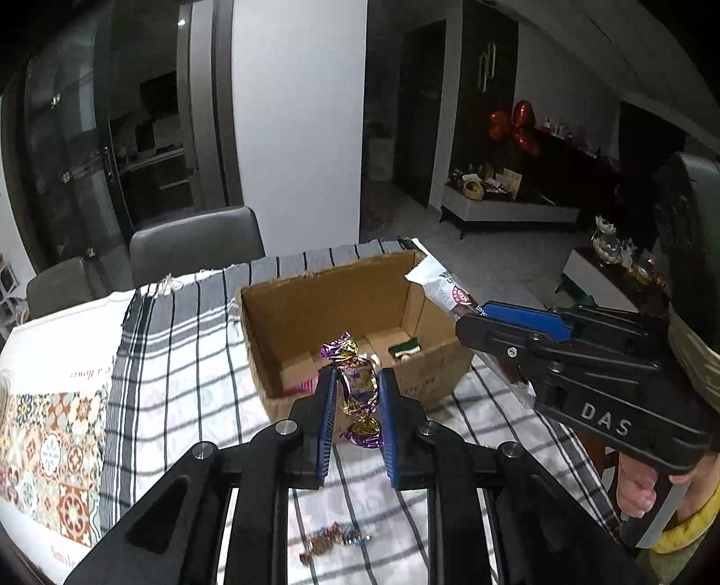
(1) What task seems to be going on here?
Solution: Wrapped sweets seem to be being moved between the table and a box using hand-held grippers.
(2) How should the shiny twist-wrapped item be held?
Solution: Gently, without crushing or tearing the wrapper.
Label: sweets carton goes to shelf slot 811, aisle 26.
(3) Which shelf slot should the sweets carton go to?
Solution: The sweets carton should go to shelf slot 811.
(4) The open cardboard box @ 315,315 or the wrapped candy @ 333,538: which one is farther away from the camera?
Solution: The open cardboard box.
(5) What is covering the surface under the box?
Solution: The box sits on a white cloth with dark checked lines.
